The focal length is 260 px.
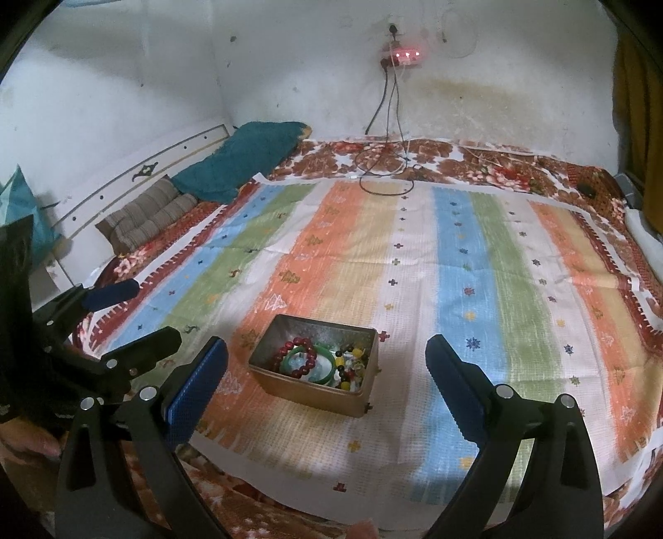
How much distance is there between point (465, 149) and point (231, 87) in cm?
122.0

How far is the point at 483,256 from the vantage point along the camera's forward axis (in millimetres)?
460

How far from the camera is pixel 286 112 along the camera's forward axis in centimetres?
108.3

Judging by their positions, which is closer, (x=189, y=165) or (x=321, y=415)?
(x=321, y=415)

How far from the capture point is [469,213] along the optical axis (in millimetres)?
595

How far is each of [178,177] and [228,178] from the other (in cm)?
25.3

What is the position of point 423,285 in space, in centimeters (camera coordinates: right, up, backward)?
(16.2, -2.5, -42.6)

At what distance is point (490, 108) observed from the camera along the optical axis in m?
0.74

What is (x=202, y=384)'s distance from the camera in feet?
0.26

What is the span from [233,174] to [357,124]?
595 millimetres

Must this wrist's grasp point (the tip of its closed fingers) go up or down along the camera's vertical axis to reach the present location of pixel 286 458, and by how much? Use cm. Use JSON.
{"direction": "down", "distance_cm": 17.4}

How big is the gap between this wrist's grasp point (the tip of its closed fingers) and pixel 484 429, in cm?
8.7

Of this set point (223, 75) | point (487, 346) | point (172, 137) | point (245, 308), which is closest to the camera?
point (487, 346)

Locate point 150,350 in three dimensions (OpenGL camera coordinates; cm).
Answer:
(-9.7, -4.3, -10.8)

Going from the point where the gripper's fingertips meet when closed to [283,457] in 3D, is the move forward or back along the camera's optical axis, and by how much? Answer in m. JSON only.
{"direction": "forward", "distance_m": 0.100}

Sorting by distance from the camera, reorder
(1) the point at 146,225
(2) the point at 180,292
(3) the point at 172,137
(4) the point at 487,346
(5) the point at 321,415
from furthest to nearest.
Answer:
(3) the point at 172,137
(1) the point at 146,225
(2) the point at 180,292
(4) the point at 487,346
(5) the point at 321,415

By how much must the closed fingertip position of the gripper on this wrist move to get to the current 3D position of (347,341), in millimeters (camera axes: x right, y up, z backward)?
(21, -56, -201)

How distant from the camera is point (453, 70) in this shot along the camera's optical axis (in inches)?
27.47

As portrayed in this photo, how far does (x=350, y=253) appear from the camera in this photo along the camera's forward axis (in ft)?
1.72

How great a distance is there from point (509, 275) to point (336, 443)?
42.5cm

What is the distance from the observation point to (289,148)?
1.06m

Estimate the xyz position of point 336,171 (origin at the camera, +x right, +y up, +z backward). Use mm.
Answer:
(22, 372, -903)

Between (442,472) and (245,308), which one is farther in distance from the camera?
(245,308)

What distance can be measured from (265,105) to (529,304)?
4.454 feet

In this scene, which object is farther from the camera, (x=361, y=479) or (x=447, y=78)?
(x=447, y=78)

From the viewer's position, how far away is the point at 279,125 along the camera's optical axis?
3.538 feet

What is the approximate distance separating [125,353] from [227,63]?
1.52 metres
